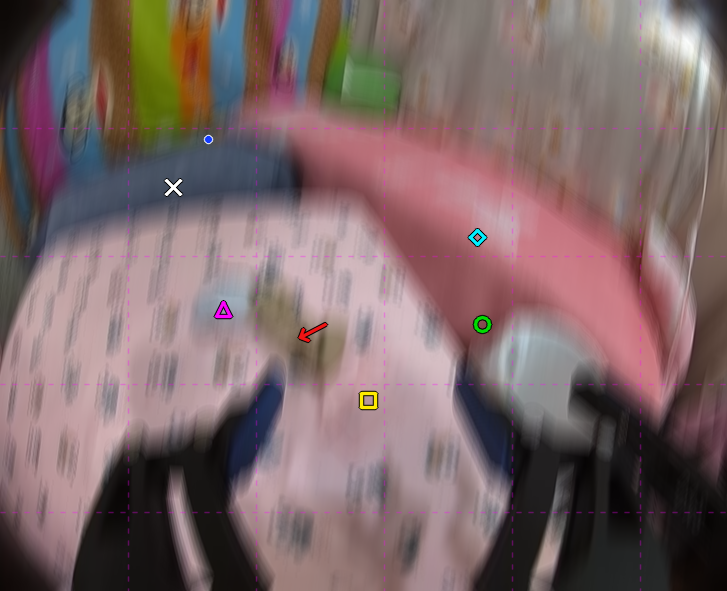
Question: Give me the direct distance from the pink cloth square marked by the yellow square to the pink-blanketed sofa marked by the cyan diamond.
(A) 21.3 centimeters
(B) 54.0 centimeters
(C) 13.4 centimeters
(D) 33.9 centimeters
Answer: (D)

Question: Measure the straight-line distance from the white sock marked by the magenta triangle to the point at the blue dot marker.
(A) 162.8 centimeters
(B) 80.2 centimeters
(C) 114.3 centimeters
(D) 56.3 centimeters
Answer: (B)

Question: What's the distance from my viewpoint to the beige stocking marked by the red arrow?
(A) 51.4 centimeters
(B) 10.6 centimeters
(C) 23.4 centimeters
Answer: (C)

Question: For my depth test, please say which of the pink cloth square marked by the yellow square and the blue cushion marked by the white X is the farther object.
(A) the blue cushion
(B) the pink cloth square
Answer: (A)

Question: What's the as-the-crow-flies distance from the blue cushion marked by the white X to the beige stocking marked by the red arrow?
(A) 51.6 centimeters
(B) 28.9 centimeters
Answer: (A)

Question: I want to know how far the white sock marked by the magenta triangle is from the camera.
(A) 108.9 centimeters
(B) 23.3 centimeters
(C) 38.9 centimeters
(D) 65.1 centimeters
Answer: (B)

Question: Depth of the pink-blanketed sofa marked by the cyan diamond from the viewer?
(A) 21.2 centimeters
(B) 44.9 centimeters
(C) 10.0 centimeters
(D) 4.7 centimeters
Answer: (B)

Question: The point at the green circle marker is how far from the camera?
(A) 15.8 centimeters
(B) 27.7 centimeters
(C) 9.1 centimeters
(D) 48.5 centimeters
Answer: (D)

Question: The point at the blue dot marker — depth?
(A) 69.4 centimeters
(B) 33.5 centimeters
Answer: (A)

